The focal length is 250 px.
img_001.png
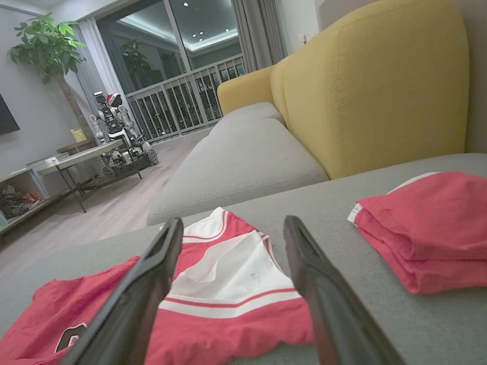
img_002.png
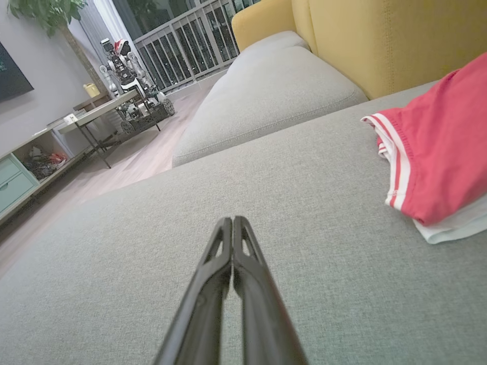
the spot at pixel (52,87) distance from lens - 281.8cm.
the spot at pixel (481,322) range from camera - 14.3cm.
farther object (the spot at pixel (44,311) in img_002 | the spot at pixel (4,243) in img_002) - The spot at pixel (4,243) in img_002.
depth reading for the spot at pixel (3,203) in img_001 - 212.1cm.
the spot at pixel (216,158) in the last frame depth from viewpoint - 47.7cm.
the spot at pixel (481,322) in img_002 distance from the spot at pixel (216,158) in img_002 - 40.7cm.
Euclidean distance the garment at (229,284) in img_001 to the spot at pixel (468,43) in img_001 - 68.7cm.
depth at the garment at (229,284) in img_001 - 26.7cm.
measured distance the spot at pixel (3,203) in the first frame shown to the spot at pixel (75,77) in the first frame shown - 230.6cm.
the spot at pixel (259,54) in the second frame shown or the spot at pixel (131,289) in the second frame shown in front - The spot at pixel (131,289) in the second frame shown.
